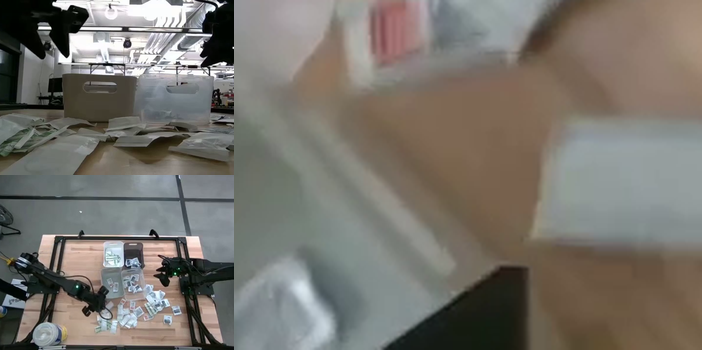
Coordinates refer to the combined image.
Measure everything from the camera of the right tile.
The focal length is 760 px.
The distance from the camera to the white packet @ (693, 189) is 7.7 in.
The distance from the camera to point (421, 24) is 9.3 in.
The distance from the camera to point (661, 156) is 7.9 in.
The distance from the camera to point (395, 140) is 9.3 in.
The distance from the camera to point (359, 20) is 9.6 in.
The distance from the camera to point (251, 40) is 10.3 in.
